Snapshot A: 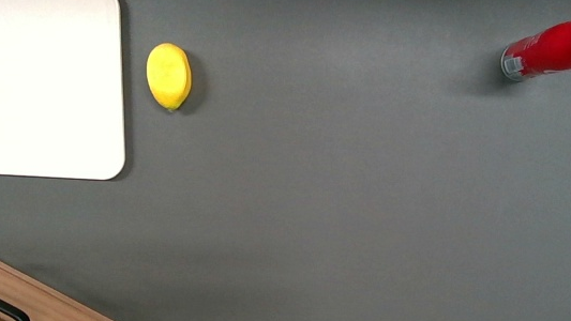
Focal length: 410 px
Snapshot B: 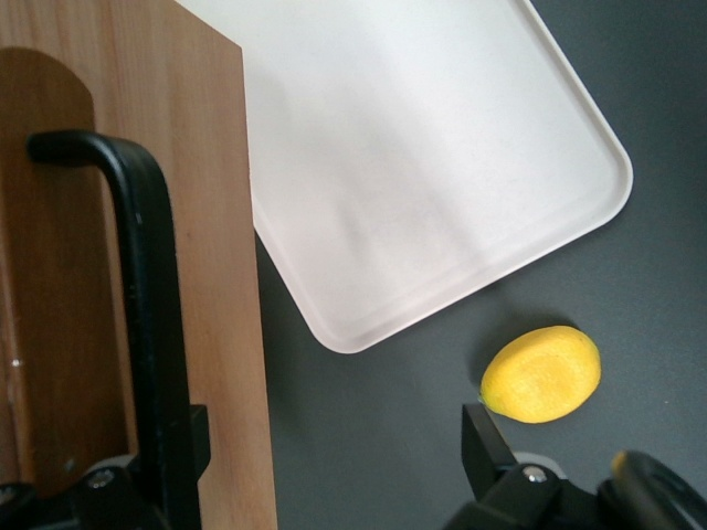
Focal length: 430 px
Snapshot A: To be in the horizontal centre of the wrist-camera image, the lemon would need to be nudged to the right.
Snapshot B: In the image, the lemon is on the right.
